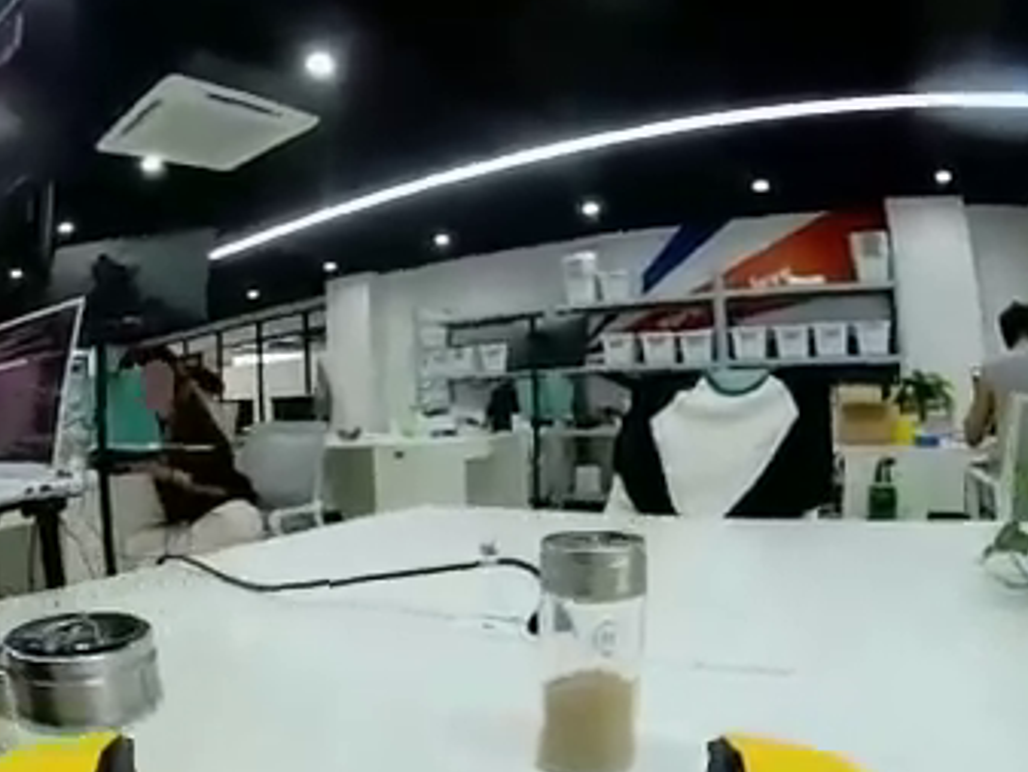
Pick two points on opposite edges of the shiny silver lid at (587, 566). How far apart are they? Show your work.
Real size: about 5.0 cm
Opposite edges: (541, 566), (645, 566)
Size in the image = 645 - 541 = 104 px
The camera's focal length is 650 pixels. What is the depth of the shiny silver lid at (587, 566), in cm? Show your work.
Distance = focal length * real size / size in the image = 650 * 5.0 / 104 = 31.2 cm
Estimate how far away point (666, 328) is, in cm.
495.4
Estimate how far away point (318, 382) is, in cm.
588.4
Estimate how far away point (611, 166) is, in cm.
457.2
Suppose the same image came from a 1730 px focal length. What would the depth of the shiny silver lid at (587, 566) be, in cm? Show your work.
Distance = focal length * real size / size in the image = 1730 * 5.0 / 104 = 83.2 cm
